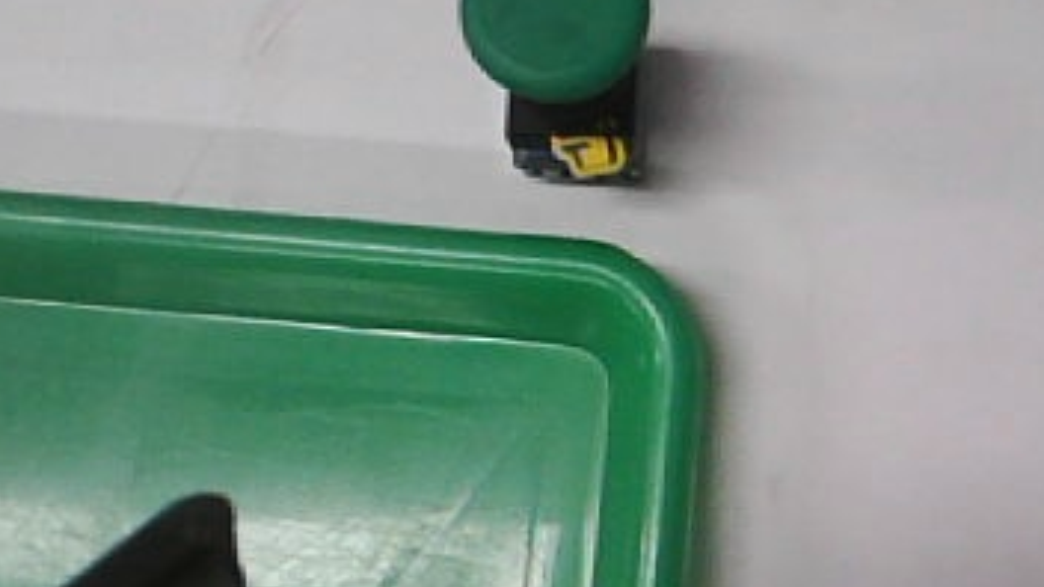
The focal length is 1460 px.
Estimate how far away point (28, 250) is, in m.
0.331
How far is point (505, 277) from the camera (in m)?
0.328
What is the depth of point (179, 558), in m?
0.100
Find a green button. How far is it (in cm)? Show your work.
Pixel: (556, 1)
Opposite edges: (461, 10), (648, 10)
Size in pixels = 648 - 461 = 187 px
Real size ~ 3.7 cm
Distance from the camera = focal length * real size / size in pixels = 1460 * 3.7 / 187 = 28.9 cm
